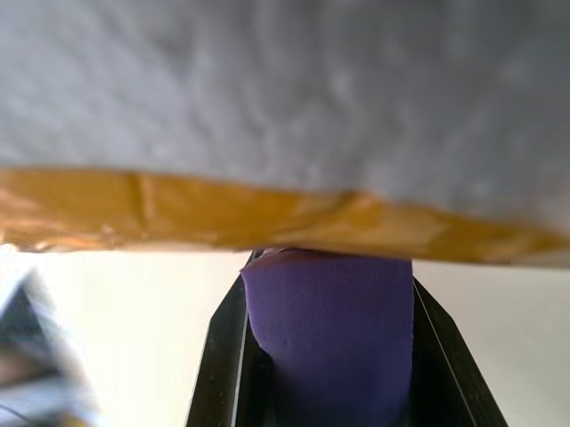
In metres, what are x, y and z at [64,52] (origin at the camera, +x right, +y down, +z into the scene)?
(-0.026, -0.019, 0.041)

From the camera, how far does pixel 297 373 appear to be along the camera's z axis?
0.200 feet

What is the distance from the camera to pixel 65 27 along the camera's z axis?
4.0cm

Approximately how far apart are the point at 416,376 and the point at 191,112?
60 millimetres

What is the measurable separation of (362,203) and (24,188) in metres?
0.06

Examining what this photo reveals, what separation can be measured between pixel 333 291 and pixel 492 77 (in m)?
0.04

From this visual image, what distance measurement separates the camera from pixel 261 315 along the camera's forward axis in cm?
6.1

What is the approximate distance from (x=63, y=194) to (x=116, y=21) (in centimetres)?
3.8

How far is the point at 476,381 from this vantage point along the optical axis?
0.06 m

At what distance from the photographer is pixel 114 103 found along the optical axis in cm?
4.6

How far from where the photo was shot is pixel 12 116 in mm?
48

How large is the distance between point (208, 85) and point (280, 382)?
5.0cm

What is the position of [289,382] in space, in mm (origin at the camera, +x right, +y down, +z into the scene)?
(1, 30, 62)

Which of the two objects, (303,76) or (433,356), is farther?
(433,356)

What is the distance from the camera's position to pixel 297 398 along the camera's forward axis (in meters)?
0.06

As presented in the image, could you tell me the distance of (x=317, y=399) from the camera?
0.06m

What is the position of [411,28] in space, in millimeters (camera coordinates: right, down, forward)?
(15, -22, 41)

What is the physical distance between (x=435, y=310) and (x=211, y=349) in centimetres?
4.4

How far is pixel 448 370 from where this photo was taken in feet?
0.20
